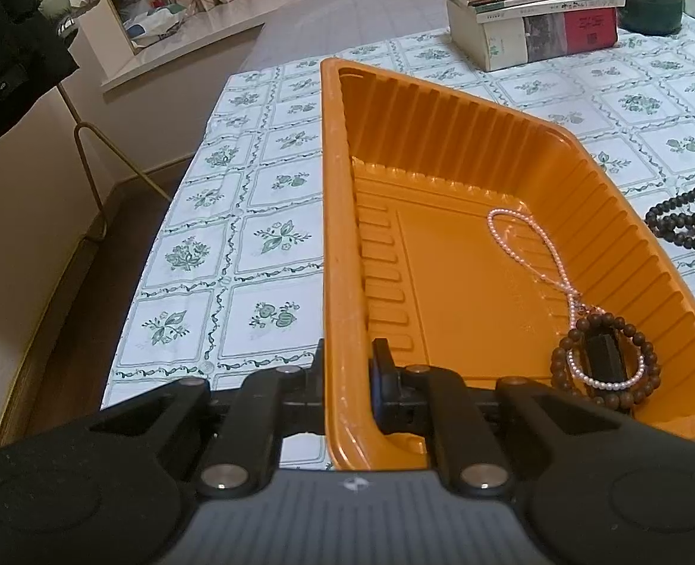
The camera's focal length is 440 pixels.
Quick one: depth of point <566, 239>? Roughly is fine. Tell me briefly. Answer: Point <566, 239> is at a depth of 0.29 metres.
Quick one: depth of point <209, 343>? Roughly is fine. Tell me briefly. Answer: Point <209, 343> is at a depth of 0.33 metres.
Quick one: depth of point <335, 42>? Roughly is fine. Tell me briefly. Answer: Point <335, 42> is at a depth of 0.73 metres.
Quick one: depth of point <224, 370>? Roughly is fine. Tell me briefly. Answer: Point <224, 370> is at a depth of 0.31 metres.
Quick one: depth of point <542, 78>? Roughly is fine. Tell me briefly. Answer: Point <542, 78> is at a depth of 0.47 metres.
